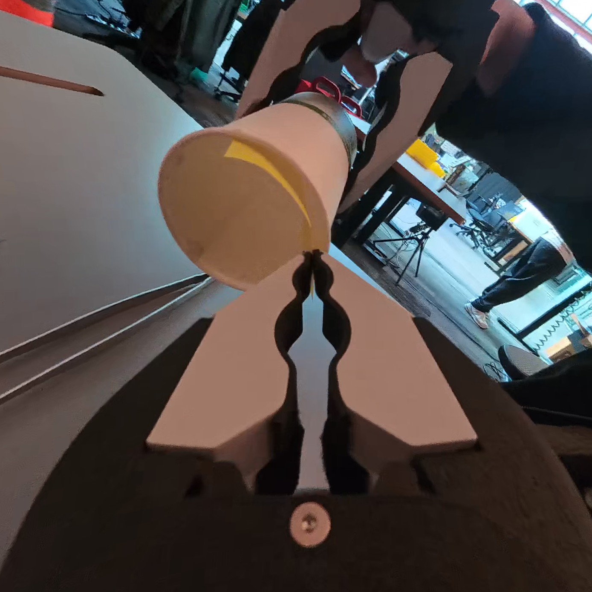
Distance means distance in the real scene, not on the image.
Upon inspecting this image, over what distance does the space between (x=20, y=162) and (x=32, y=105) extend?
113 millimetres

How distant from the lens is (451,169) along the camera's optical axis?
2.558 metres

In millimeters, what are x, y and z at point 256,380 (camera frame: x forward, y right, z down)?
(79, -8, 18)

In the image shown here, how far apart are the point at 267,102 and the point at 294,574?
7.94 inches

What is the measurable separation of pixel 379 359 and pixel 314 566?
0.147 ft

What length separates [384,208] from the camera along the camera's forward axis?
8.439 feet

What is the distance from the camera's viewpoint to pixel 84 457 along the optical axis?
0.066 m

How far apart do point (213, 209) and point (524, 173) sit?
1.021 ft

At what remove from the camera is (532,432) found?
0.064 m

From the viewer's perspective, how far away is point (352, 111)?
6.504 ft

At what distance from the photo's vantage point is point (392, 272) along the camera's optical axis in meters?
2.723

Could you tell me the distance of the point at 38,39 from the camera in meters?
0.473

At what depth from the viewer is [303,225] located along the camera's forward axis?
147mm

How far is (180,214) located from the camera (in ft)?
0.560

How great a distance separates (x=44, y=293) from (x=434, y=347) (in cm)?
24.2

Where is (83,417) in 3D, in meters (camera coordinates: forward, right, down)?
(0.194, -0.111, 0.064)

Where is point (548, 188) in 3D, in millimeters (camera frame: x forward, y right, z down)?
(310, 245, -105)
